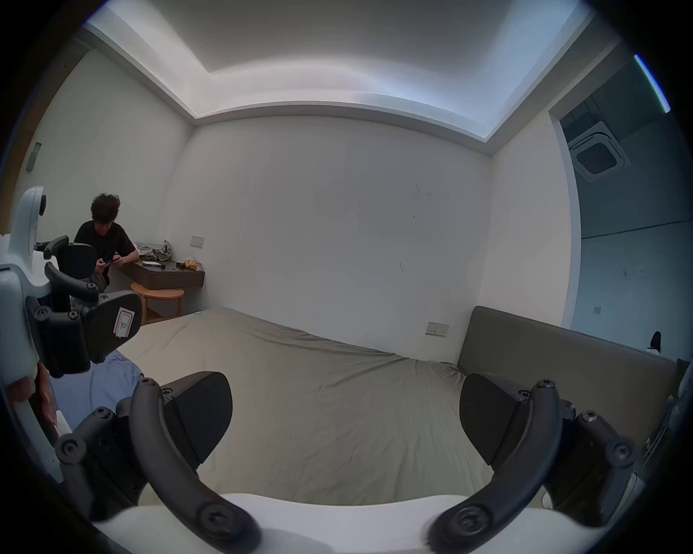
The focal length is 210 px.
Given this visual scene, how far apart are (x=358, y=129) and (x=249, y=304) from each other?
172.5 cm

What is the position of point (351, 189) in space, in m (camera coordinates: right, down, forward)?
(0.038, -0.669, 1.460)

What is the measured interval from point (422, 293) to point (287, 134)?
69.47 inches

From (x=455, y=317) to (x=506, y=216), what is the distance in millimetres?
860

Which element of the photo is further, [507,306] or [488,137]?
[488,137]

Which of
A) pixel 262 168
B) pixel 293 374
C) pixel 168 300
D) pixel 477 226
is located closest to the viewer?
pixel 293 374

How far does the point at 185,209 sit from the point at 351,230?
5.586ft

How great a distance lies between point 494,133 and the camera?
1082 millimetres

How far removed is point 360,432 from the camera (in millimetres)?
578

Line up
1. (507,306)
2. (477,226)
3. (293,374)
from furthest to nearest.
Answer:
(477,226) > (507,306) > (293,374)

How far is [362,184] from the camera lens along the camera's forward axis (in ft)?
4.770

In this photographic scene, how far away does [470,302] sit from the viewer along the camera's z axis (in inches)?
54.96

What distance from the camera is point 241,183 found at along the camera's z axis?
152.9 cm

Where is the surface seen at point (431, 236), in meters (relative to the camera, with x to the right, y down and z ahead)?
(0.629, -0.305, 1.419)

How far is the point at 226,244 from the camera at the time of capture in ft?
5.050

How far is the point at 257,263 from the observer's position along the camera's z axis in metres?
1.516

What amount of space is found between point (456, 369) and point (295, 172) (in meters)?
1.988

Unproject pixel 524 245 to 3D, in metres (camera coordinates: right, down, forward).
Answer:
(1.095, -0.196, 0.942)

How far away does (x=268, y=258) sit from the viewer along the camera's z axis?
150.8 centimetres

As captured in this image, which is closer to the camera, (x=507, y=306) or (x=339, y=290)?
(x=507, y=306)

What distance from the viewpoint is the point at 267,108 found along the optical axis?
1399mm

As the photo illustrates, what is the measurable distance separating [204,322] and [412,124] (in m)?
2.179
